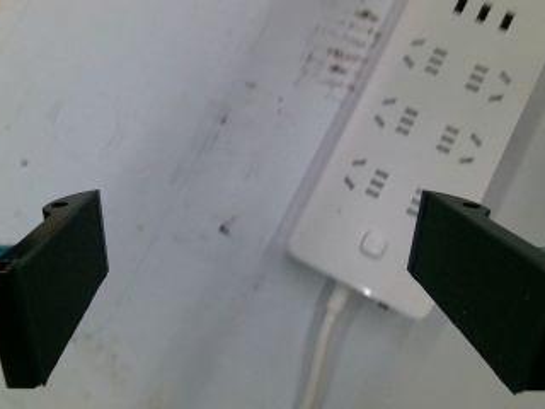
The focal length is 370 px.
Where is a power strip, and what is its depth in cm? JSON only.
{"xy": [426, 120], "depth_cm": 21.7}
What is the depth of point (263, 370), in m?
0.23
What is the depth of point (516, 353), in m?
0.07
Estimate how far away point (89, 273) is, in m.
0.10
